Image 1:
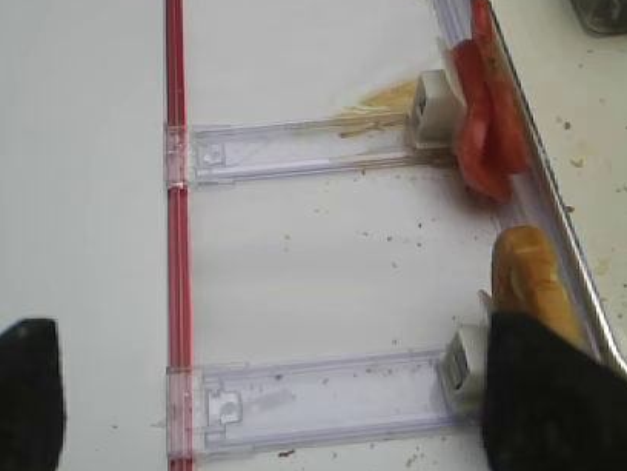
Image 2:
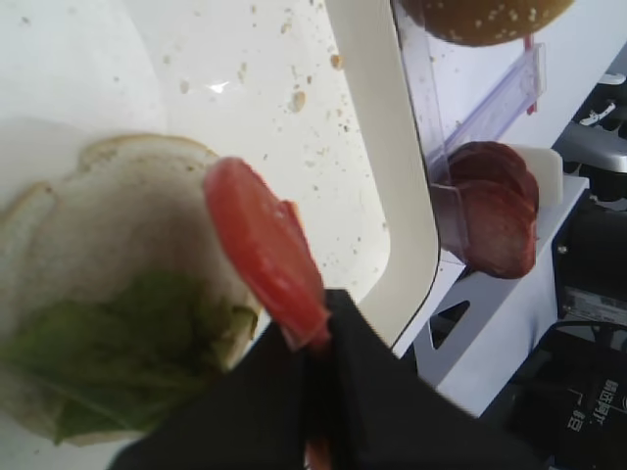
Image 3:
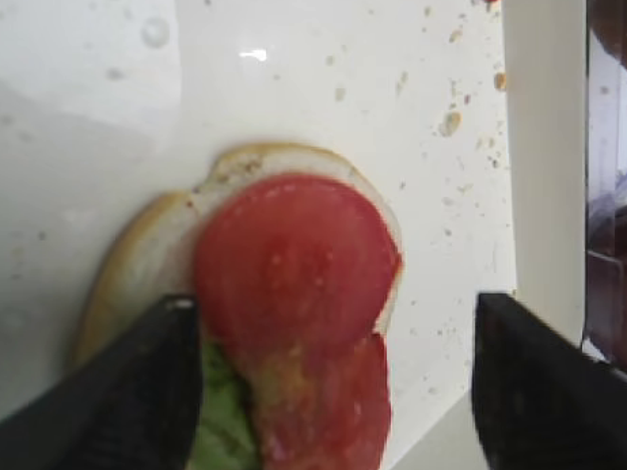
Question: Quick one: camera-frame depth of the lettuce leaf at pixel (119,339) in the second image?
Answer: Looks like 125 mm.

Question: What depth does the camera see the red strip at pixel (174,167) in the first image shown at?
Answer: Close to 401 mm.

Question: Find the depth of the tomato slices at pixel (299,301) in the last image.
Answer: 146 mm from the camera.

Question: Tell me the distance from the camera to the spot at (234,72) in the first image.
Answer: Approximately 436 mm.

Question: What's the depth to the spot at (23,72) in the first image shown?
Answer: About 435 mm.

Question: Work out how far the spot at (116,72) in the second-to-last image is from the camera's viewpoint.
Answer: Estimated at 134 mm.

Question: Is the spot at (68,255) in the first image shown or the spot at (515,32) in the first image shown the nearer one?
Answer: Going with the spot at (68,255) in the first image shown.

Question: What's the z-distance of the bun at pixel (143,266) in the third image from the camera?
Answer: About 135 mm.

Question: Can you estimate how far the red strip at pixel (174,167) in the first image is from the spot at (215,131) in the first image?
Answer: It comes to 32 mm.

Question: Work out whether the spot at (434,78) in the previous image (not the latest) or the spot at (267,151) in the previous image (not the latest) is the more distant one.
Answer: The spot at (434,78) in the previous image (not the latest), by depth.

